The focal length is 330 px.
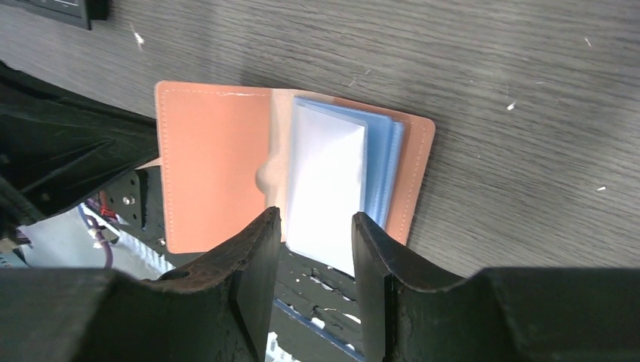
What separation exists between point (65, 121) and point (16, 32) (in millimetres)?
322

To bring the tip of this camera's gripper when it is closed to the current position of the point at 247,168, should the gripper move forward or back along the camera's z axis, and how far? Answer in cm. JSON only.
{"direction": "forward", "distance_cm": 4.4}

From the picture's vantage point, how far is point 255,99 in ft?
0.59

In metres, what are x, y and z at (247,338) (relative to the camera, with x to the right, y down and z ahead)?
(-0.019, 0.040, 0.082)

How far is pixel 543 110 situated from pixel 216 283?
145 mm

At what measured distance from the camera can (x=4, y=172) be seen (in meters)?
0.15

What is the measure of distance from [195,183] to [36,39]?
1.046 ft

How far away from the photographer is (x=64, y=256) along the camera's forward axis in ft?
1.65

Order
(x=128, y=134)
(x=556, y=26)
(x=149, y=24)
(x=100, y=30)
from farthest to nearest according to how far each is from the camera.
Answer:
(x=100, y=30) → (x=149, y=24) → (x=128, y=134) → (x=556, y=26)

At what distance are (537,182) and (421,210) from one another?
5.6 centimetres

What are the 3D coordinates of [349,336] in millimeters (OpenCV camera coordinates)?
(20, 113, 237)

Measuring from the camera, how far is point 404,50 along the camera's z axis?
0.520 feet

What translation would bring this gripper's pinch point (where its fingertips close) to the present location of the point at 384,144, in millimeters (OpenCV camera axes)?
(34, -35, 11)

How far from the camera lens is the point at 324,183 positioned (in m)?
0.18

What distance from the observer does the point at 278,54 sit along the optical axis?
196mm

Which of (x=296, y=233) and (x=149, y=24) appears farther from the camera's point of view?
(x=149, y=24)

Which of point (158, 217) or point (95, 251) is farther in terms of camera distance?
point (95, 251)

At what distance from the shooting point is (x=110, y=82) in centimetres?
29.8

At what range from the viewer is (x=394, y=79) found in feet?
0.54

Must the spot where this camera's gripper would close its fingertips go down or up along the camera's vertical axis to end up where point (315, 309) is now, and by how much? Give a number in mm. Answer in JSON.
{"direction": "down", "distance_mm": 80}

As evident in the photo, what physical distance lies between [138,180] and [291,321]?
0.19m

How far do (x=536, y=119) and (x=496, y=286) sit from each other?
0.14m

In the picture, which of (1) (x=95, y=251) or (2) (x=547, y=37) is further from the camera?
(1) (x=95, y=251)

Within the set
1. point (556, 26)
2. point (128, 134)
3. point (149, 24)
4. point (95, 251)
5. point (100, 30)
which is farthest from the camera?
point (95, 251)

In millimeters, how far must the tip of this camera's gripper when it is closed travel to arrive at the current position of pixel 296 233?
60

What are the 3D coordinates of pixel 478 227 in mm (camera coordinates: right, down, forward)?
(80, 23, 166)

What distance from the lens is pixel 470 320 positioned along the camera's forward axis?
3.9 cm
